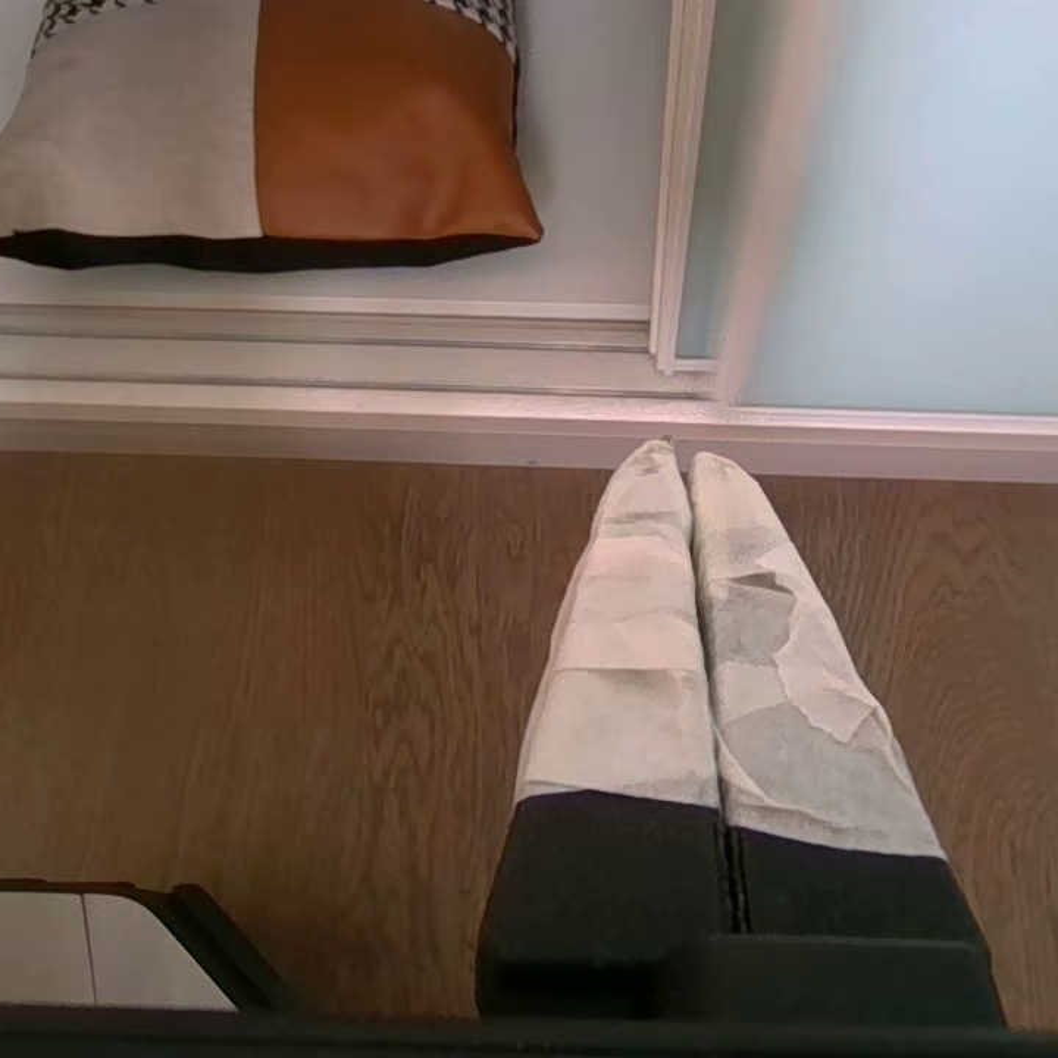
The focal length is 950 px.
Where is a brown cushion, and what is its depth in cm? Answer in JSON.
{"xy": [244, 134], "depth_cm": 68.2}
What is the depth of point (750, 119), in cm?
50.6
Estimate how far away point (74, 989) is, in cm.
42.7
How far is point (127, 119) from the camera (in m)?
0.672
